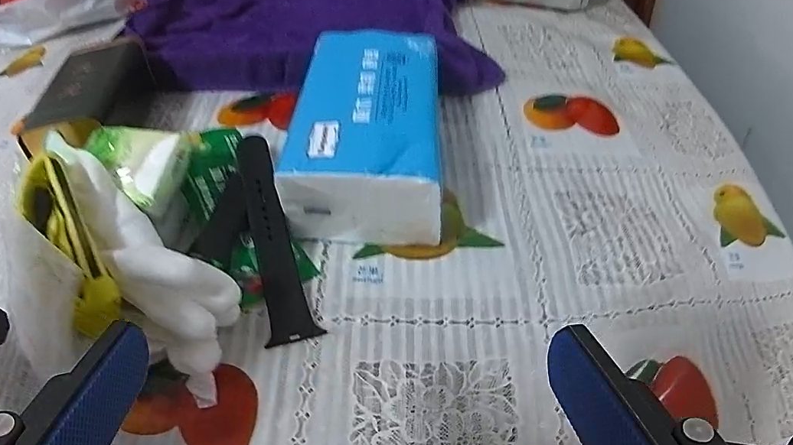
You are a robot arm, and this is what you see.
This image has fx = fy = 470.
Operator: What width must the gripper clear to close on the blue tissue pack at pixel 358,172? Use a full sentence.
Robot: The true width of the blue tissue pack at pixel 358,172 is 85 mm.
